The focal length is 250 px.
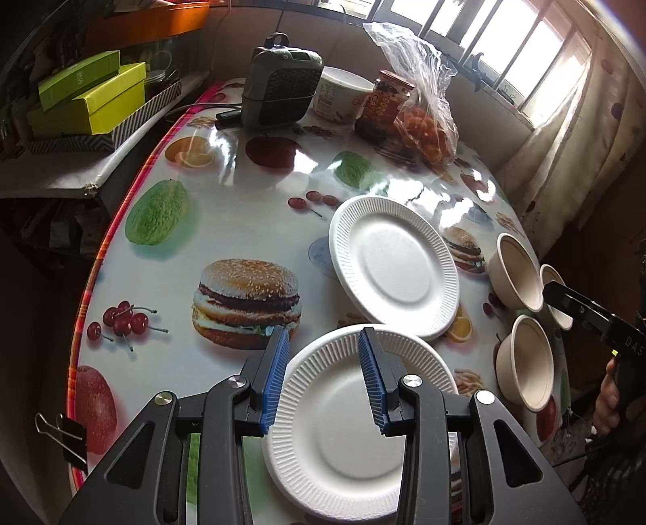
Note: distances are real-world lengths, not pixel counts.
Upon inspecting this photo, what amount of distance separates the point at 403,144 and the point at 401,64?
0.559ft

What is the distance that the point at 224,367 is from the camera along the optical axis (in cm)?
17.4

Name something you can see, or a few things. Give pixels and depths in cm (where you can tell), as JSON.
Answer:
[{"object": "red-lidded jar", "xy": [384, 107], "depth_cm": 34.0}, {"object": "small grey heater", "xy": [283, 89], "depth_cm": 26.8}, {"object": "white tub", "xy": [343, 95], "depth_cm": 35.1}, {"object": "binder clip", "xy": [65, 434]}]

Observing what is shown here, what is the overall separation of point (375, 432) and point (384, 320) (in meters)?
0.100

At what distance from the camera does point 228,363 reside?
176 mm

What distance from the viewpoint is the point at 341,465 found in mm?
155

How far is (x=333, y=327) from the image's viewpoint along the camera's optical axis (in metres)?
0.215

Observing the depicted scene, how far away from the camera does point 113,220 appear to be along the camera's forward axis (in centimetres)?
19.8

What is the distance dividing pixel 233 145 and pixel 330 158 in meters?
0.140

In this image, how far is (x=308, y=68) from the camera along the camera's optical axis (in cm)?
25.8

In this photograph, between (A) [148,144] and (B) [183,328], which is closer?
(B) [183,328]

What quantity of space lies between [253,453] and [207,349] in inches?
3.58

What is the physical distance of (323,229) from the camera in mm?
265

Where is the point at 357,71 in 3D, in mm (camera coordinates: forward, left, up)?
(485, -95, 518)

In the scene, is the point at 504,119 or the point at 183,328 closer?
the point at 183,328

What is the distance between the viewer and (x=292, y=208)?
26.8cm

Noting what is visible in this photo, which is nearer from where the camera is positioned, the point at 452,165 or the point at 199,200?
the point at 199,200

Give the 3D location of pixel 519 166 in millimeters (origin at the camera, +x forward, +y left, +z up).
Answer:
(585, -674, 353)
